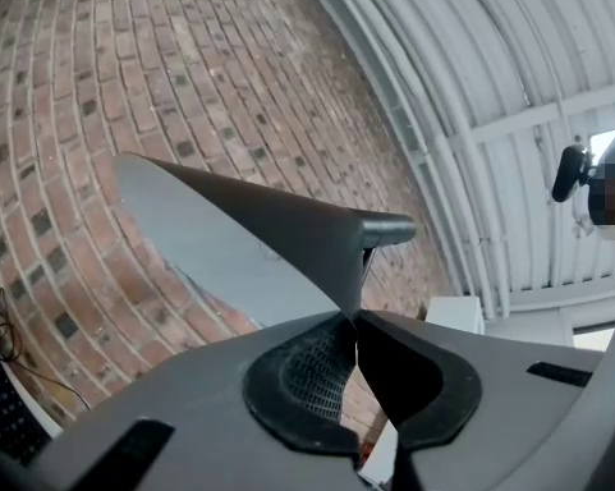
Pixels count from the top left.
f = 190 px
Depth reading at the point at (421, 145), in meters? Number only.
0.949
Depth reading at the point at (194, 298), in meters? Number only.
0.392
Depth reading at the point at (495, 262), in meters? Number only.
1.041
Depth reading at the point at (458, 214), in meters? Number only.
1.101
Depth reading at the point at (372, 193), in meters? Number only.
0.793
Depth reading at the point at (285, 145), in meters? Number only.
0.547
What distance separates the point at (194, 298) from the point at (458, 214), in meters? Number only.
1.516
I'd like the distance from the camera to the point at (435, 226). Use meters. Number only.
1.269
